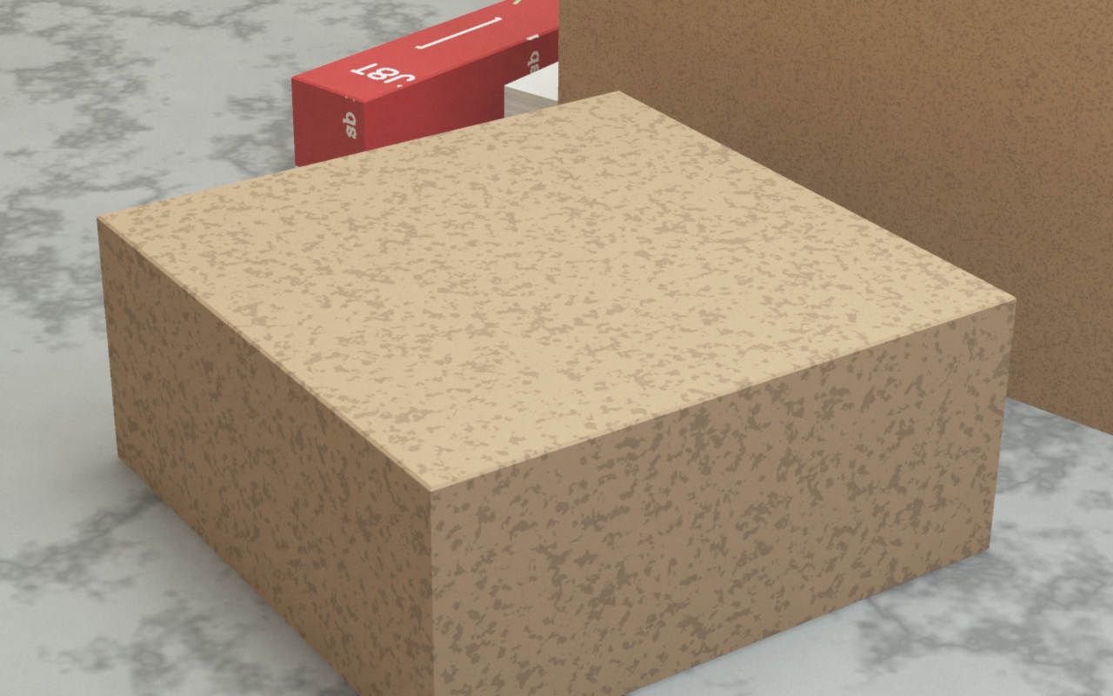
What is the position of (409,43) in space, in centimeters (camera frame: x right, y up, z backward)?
(-5.9, 12.3, -94.5)

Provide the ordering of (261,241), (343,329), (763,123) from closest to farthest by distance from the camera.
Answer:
(343,329)
(261,241)
(763,123)

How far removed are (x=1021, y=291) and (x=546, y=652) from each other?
239mm

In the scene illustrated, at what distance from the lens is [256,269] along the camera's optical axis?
0.66 m

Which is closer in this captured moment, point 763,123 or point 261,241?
point 261,241

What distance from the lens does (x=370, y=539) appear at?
0.59 m

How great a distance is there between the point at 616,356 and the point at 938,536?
0.12 metres

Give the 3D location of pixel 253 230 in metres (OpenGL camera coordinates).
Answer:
(-0.089, 0.034, -0.685)

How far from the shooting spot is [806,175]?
79.7 centimetres

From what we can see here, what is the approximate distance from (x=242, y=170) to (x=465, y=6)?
0.22m

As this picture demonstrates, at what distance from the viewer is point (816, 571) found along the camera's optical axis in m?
0.65

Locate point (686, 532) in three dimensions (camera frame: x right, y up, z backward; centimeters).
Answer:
(3.4, -4.8, -61.1)

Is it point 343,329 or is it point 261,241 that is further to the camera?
point 261,241

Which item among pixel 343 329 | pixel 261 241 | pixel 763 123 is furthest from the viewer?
pixel 763 123

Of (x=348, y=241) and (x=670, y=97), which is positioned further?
(x=670, y=97)

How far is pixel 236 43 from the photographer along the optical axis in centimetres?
107.1

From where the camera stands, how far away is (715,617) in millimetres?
630

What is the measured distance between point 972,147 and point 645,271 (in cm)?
14.4

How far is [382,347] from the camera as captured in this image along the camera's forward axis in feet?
2.03

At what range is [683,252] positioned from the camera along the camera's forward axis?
0.67 m

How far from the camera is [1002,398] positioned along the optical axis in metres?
0.66

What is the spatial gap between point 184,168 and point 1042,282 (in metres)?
0.36

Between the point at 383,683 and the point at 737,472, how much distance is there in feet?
0.35
